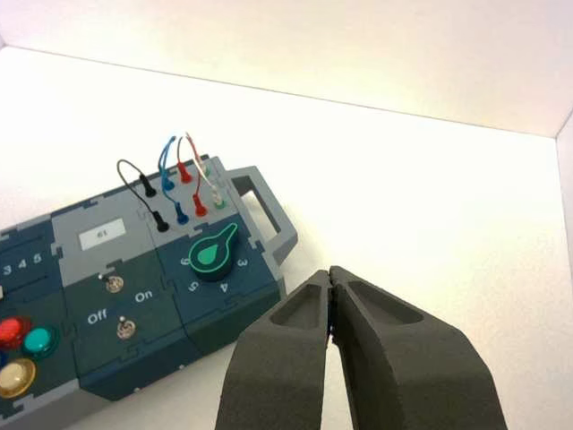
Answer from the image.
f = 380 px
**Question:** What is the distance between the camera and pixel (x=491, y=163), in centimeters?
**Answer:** 57.9 cm.

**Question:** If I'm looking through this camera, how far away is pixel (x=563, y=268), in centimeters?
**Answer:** 47.1 cm.

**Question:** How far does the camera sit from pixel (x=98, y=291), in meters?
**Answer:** 0.401 m.

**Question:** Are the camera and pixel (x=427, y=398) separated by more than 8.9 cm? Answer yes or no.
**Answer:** No.

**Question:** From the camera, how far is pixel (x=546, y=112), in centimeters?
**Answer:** 57.1 cm.

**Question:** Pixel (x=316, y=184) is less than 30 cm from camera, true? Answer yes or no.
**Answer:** No.

